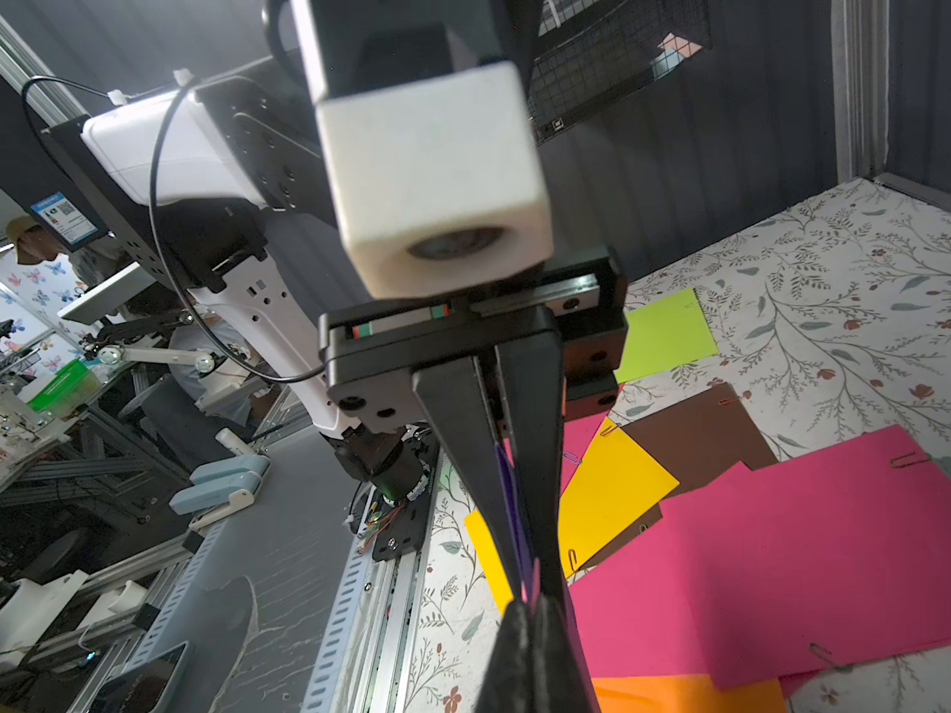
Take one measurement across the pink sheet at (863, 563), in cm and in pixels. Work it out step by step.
Real size ≈ 15.3 cm
Edges: (838, 445), (884, 657)
Apparent size = sqrt((884 - 838)^2 + (657 - 445)^2) = 217 px
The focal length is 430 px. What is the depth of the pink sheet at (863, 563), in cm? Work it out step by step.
Depth = focal length * real size / apparent size = 430 * 15.3 / 217 = 30.3 cm
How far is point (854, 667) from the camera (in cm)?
27.6
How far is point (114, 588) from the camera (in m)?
0.782
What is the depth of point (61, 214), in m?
0.715
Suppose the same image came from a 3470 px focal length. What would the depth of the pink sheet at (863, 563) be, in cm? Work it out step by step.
Depth = focal length * real size / apparent size = 3470 * 15.3 / 217 = 244.7 cm
